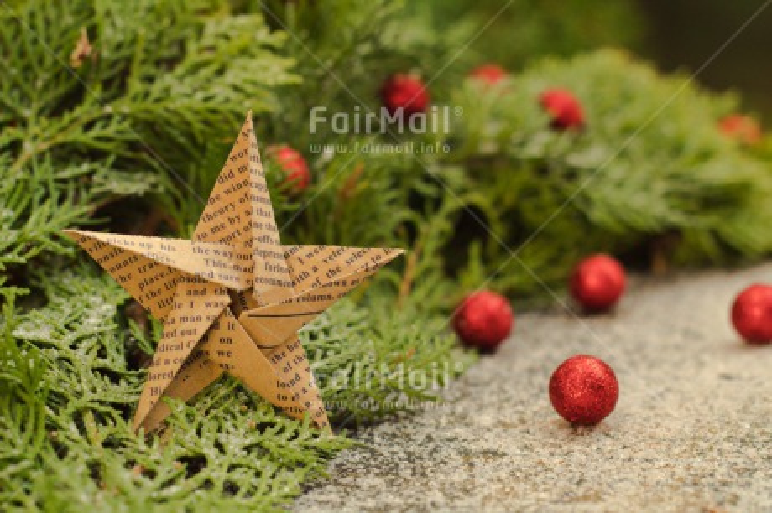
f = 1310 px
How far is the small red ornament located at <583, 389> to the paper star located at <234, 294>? 10.6 centimetres
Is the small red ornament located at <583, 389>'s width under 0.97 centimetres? No
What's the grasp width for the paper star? 9.2 centimetres
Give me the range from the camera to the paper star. 36.8 centimetres
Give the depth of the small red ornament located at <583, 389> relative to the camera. 38.6 centimetres
